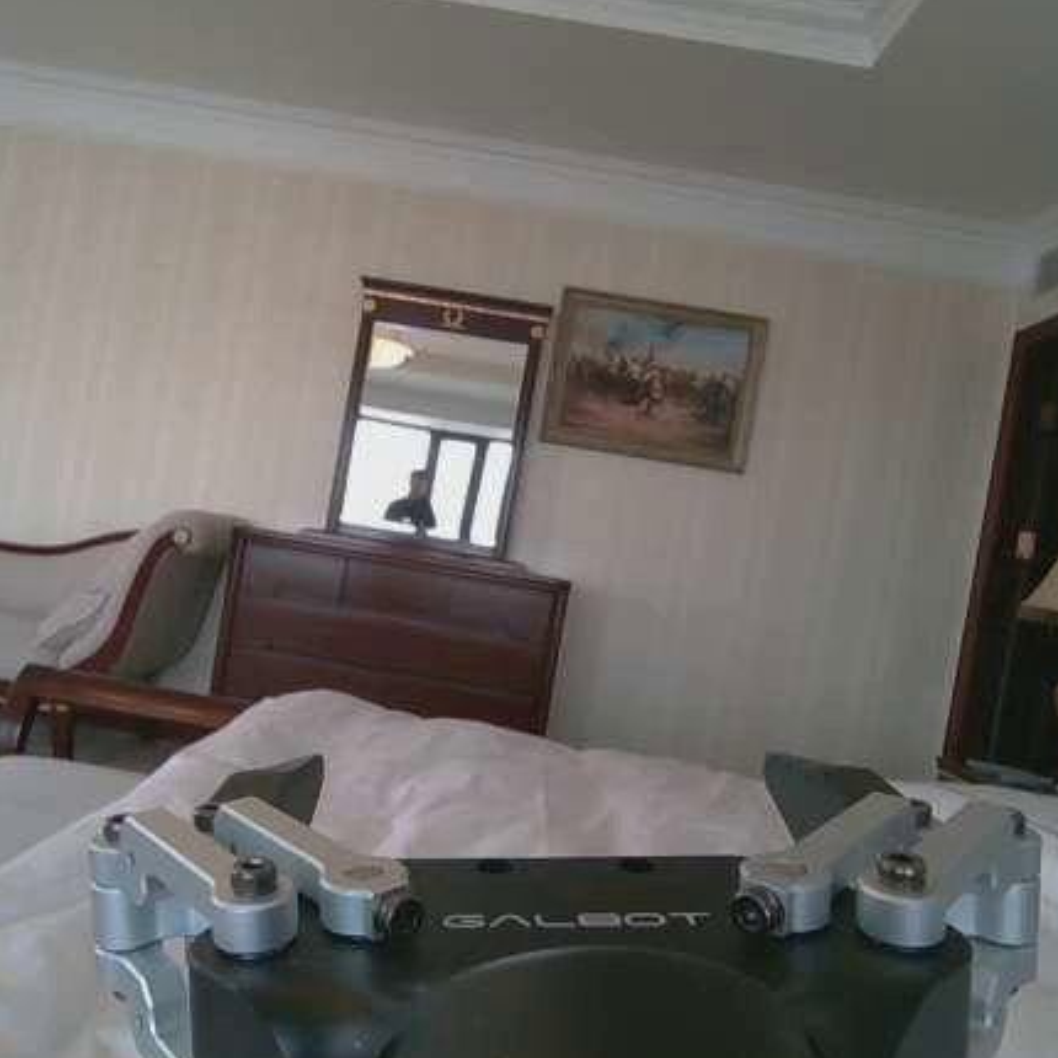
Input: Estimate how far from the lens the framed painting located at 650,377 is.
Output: 145.0 inches
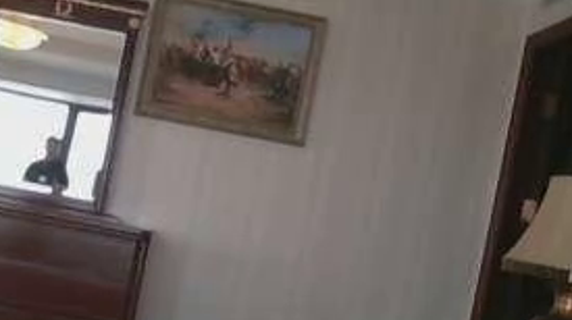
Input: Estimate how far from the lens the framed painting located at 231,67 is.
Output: 147.1 inches
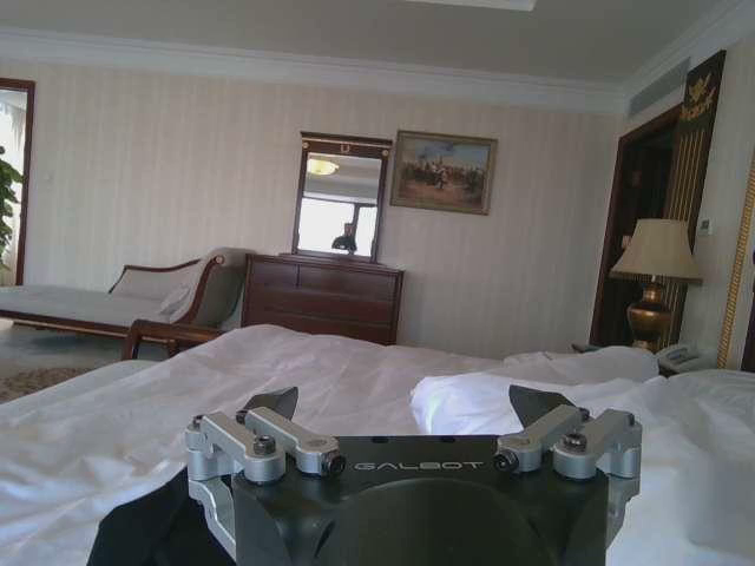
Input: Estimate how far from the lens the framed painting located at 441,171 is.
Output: 144.7 inches
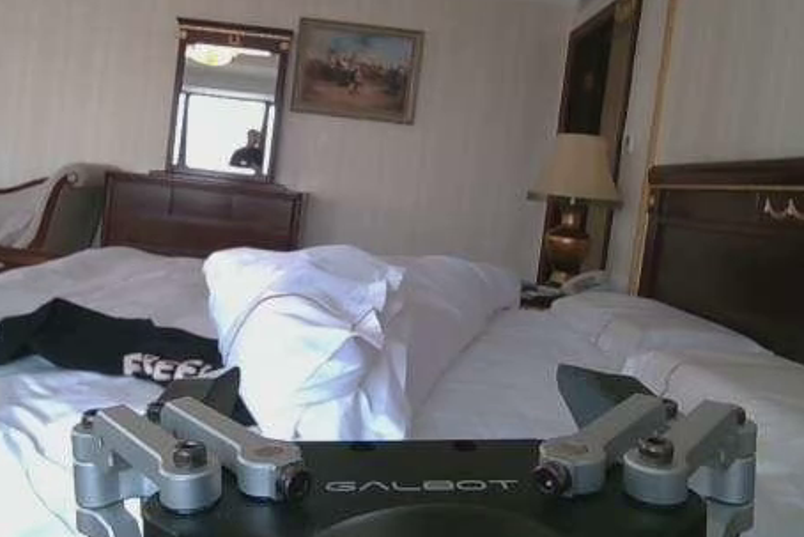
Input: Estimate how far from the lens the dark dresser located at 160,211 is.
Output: 158.2 inches
